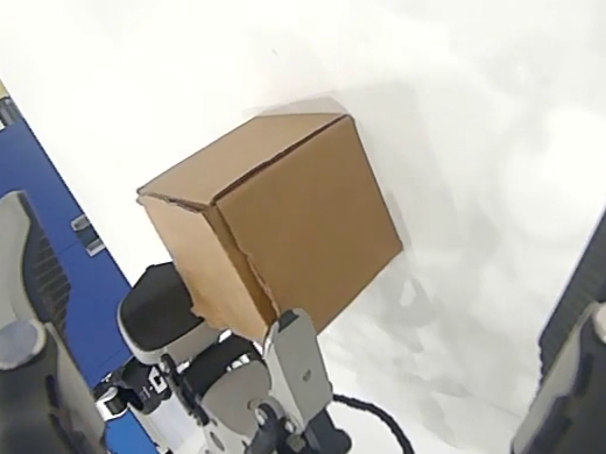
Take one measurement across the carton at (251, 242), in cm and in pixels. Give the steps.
Actual size ≈ 10.4 cm
Endpoints: (183, 279), (375, 177)
Size in the image = sqrt((375 - 183)^2 + (279 - 177)^2) = 217 px
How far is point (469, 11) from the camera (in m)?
0.190
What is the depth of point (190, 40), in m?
0.322
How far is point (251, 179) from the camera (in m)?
0.233
